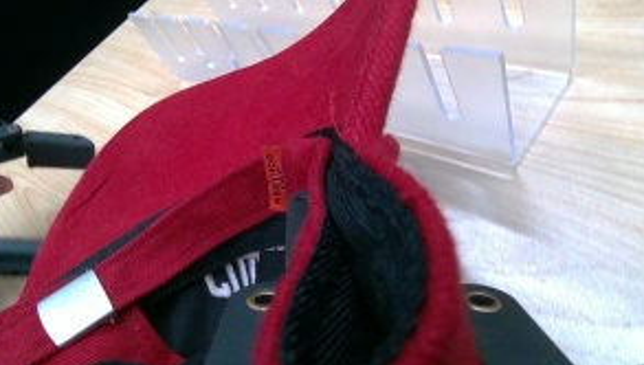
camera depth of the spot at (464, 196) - 230 mm
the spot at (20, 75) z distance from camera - 724 mm
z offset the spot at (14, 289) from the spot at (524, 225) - 103 mm
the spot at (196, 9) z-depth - 491 mm
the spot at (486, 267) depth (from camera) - 204 mm
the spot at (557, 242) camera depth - 200 mm
